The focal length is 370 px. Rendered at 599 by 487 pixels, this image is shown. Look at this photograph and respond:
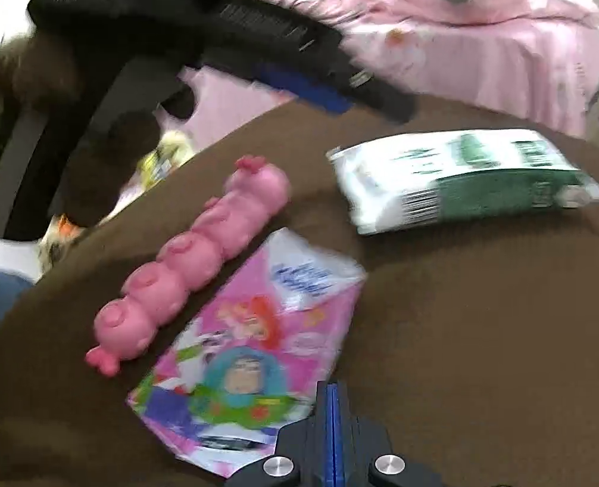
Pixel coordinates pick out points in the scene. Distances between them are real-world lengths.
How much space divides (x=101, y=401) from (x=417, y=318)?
0.151m

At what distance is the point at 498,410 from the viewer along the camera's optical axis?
115 mm

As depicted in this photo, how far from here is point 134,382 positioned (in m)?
0.148

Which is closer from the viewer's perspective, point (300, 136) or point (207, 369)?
point (207, 369)

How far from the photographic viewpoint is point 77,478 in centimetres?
11.3

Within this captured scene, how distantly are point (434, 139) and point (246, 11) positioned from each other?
150mm

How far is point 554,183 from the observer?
185mm

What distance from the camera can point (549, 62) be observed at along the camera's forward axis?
373 mm

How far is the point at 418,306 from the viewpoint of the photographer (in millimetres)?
160

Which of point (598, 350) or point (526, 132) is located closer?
point (598, 350)

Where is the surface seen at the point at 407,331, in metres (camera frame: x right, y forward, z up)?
(0.046, 0.150, -0.037)

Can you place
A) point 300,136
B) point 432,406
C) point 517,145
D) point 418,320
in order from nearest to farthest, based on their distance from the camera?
point 432,406 < point 418,320 < point 517,145 < point 300,136

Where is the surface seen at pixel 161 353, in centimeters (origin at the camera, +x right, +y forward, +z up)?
(-6.6, 15.9, -4.9)

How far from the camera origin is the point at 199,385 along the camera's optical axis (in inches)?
5.19

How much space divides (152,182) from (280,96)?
410 millimetres

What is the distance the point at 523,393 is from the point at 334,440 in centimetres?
8.6

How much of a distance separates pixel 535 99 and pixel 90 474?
56.5 centimetres

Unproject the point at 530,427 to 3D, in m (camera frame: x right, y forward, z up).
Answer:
(0.087, 0.106, -0.067)

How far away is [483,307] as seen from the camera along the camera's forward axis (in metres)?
0.153

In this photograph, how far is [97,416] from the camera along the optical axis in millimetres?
136

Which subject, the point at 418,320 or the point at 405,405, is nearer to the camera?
the point at 405,405

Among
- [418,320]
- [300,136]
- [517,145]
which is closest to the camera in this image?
[418,320]

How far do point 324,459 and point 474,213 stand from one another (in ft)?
0.538
